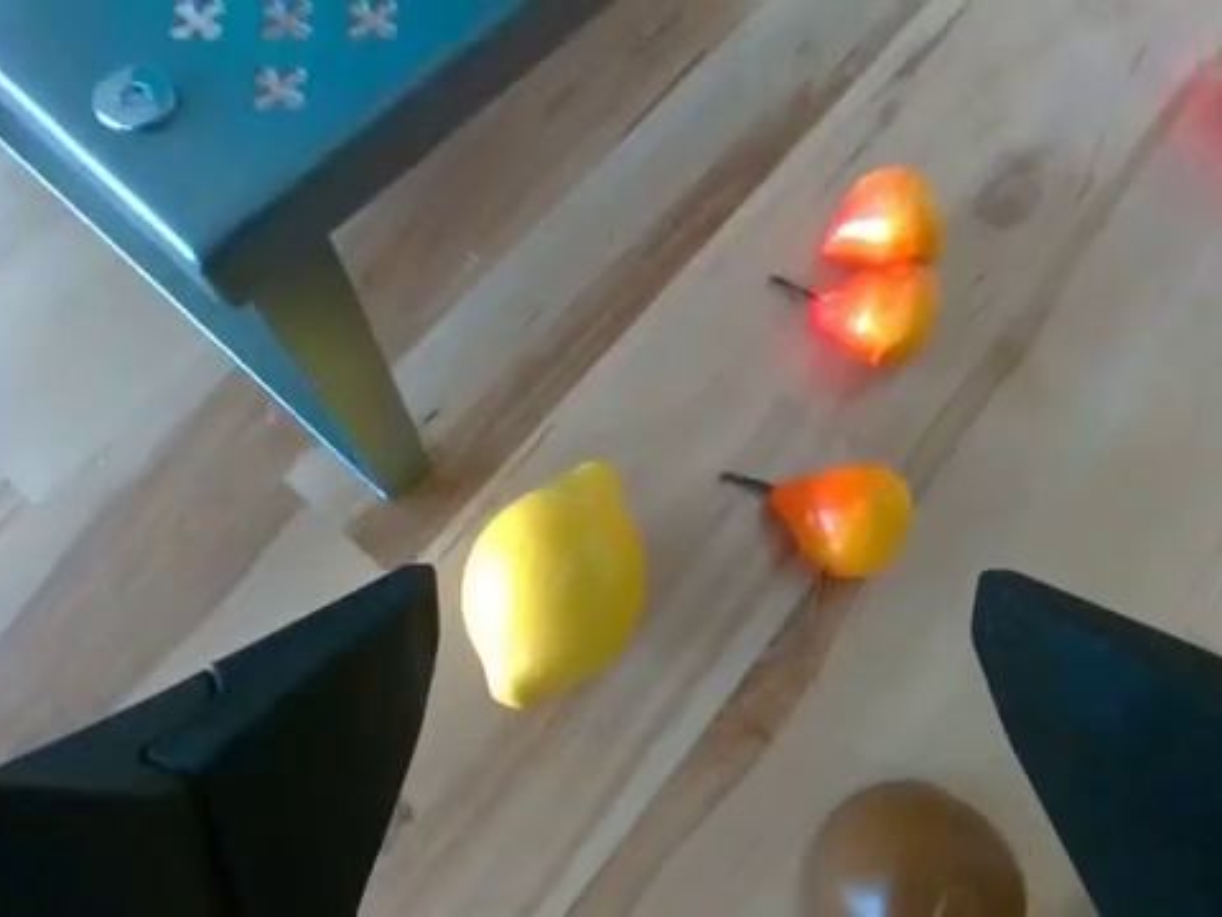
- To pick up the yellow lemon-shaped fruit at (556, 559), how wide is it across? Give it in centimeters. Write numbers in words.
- Four centimetres.
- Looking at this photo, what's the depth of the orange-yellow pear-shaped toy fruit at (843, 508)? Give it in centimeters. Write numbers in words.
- Twenty-one centimetres.
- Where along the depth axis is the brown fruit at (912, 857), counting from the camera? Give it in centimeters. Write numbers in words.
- Nineteen centimetres.
